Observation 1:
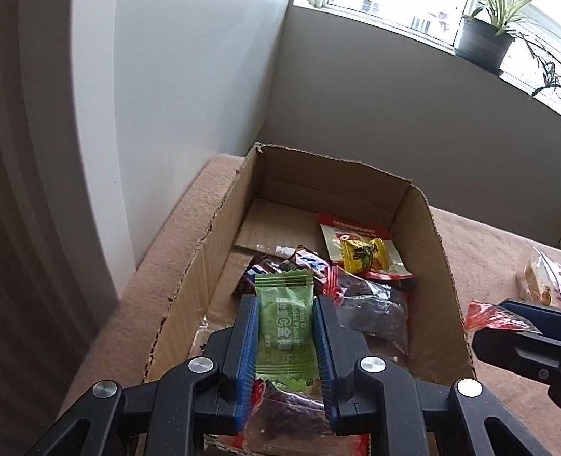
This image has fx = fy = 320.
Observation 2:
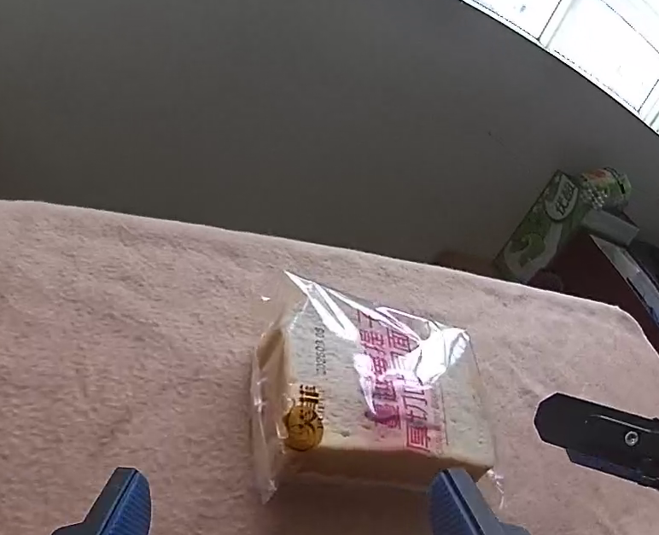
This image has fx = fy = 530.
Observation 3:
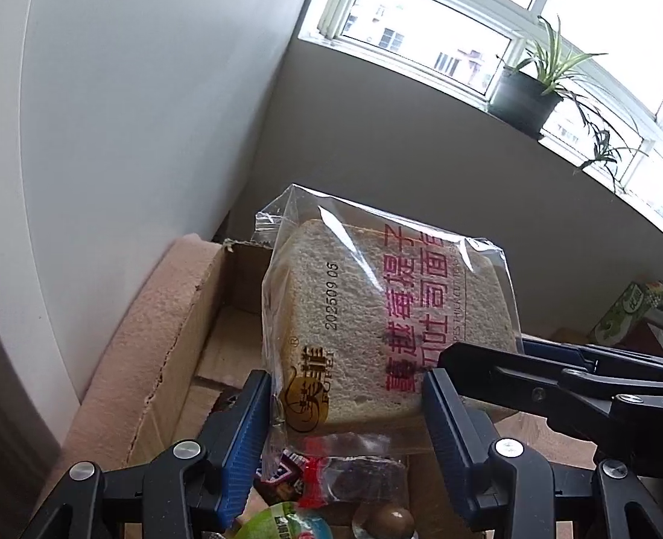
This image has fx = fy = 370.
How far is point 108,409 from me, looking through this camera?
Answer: 19.6 cm
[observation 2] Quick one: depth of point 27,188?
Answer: 67.2 cm
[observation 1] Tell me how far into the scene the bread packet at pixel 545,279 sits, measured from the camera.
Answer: 26.3 cm
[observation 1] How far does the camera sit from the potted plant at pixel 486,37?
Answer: 55.2 cm
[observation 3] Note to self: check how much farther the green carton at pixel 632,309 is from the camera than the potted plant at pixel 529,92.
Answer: 21.8 cm
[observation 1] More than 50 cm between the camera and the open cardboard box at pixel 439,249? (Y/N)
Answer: N
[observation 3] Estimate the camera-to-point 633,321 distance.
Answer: 83.5 cm
